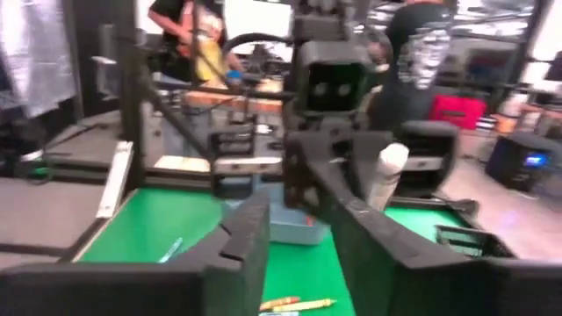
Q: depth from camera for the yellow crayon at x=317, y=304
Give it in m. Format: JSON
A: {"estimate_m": 0.384}
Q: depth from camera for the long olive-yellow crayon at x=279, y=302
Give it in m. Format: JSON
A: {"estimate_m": 0.376}
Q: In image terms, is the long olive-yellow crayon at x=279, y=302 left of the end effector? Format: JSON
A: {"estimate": true}
